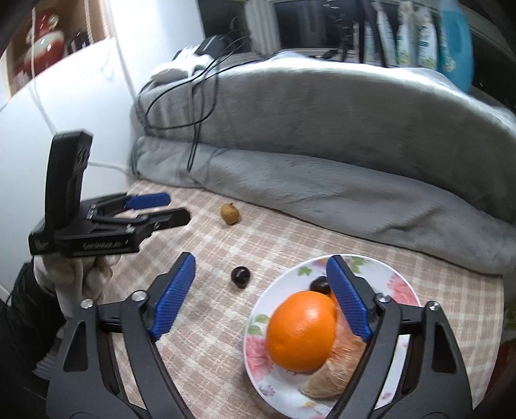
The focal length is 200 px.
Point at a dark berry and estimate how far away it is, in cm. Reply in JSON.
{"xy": [319, 285], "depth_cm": 17.3}
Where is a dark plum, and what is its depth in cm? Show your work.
Pixel: (240, 276)
Edge pixels: (233, 268), (248, 283)
Apparent size = sqrt((248 - 233)^2 + (283 - 268)^2) = 21 px
True size: about 2.4 cm
Distance from the camera = focal length * true size / apparent size = 200 * 2.4 / 21 = 22.9 cm
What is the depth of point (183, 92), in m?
0.30
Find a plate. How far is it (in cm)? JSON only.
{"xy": [397, 280], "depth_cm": 15.9}
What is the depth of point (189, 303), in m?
0.21
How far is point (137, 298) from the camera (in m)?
0.07
